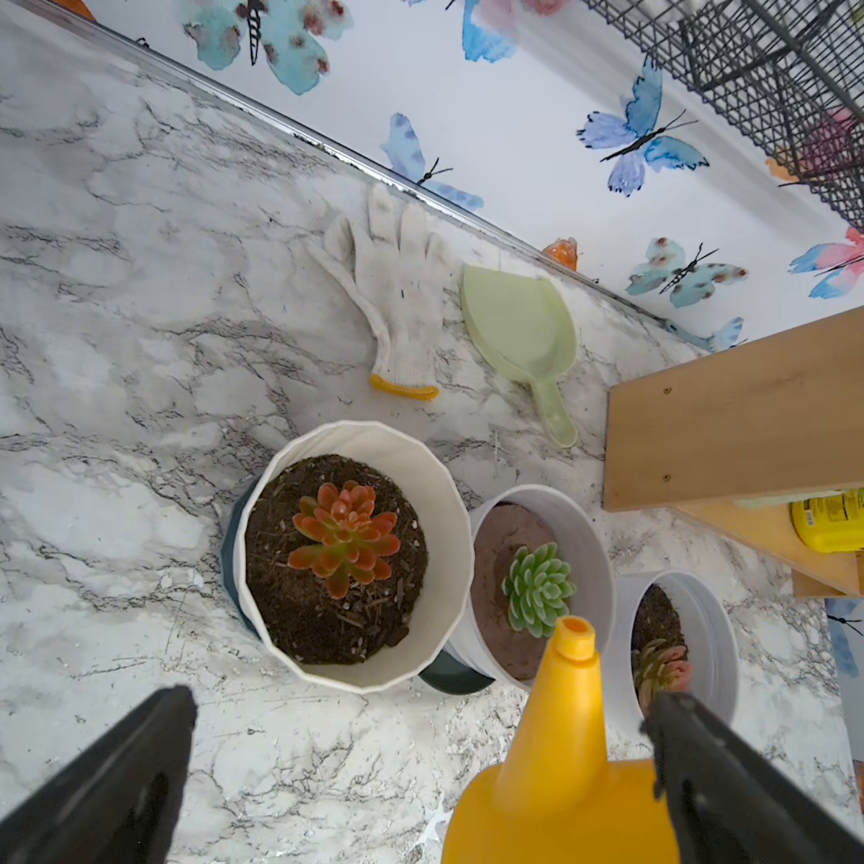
<question>Looking at this frame, how far are the fingertips from the white glove at (394, 299), in m?</question>
<answer>0.408 m.</answer>
